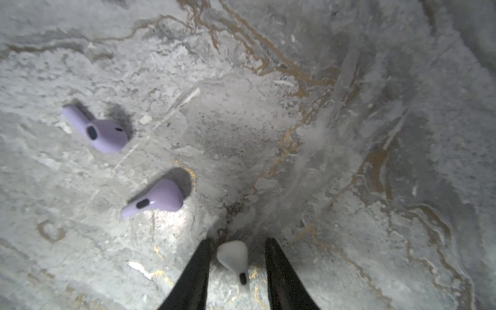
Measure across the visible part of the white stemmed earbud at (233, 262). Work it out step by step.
Physical size ~ 1.5 cm
Edges: (219, 262), (248, 262)
Size in the image = 248 - 219 = 29 px
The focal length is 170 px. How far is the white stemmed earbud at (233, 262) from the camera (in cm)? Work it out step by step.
Distance from the camera = focal length * physical size / size in the image = 170 * 1.5 / 29 = 8.8 cm
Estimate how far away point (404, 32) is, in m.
0.085
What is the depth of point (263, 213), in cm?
9.6
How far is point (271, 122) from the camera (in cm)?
8.9
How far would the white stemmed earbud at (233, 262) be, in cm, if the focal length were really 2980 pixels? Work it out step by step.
Distance from the camera = focal length * physical size / size in the image = 2980 * 1.5 / 29 = 154.1 cm
